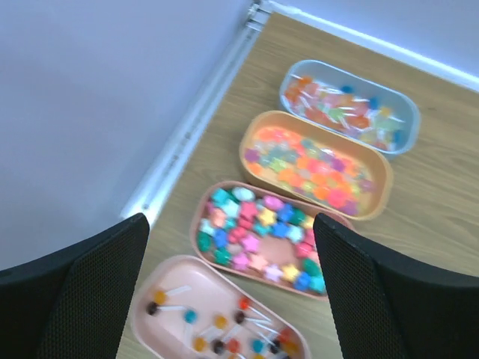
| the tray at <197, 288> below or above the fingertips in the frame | Below. |
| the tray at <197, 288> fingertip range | 22.9 cm. |
